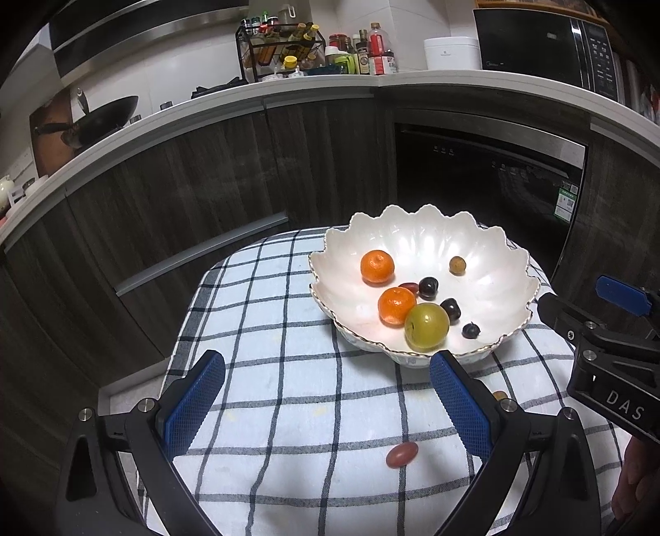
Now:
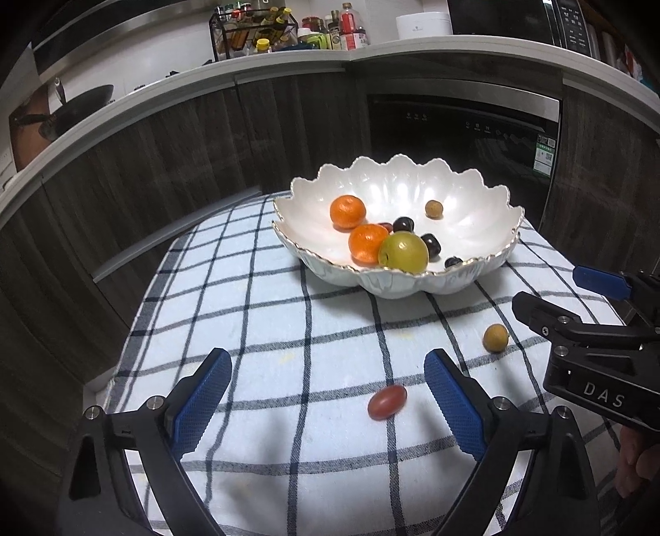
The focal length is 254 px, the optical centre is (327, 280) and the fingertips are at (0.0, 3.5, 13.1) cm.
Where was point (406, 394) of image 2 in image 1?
[417, 449]
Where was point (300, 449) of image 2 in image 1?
[329, 488]
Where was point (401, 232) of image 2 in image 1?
[427, 302]
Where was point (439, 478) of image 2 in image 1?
[437, 514]
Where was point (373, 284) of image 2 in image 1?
[399, 359]
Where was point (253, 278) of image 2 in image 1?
[287, 328]
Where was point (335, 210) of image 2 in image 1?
[365, 265]
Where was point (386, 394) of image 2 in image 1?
[402, 449]
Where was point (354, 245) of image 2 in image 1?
[383, 309]
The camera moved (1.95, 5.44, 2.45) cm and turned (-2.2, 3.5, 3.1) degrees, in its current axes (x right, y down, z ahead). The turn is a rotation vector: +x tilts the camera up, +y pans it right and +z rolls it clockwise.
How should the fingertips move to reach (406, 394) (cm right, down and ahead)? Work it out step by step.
Match in image 1: (417, 449)
Lens distortion: too large to triangulate
Depth by eye ≈ 15.6 cm
Right of the camera ≈ 5.4 cm
Down from the camera ≈ 7.8 cm
Offset = (right, down, depth) - fingertips = (5.4, 7.8, 15.6) - (0.0, 3.5, 13.1) = (5.4, 4.3, 2.5) cm
Would closing now pinch that exact spot? no
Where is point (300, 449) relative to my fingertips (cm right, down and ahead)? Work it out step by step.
Match in image 1: (329, 488)
Lens distortion: too large to triangulate
Depth by eye ≈ 14.2 cm
Right of the camera ≈ -1.8 cm
Down from the camera ≈ 11.3 cm
Offset = (right, down, depth) - fingertips = (-1.8, 11.3, 14.2) - (0.0, 3.5, 13.1) = (-1.8, 7.8, 1.1) cm
Would closing now pinch that exact spot? no
